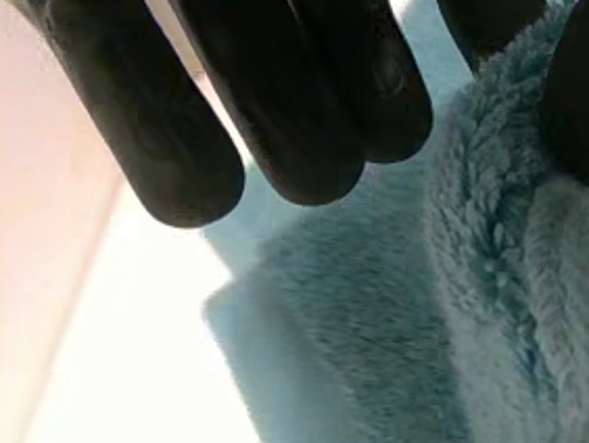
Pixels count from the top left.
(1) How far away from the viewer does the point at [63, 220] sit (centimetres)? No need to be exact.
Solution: 55cm.
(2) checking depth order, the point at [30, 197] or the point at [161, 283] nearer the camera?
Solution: The point at [161, 283].
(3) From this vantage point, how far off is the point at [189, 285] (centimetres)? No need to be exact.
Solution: 39cm.
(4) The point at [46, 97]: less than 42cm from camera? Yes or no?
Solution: No.
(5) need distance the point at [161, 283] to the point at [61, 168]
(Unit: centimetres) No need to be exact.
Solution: 21cm.
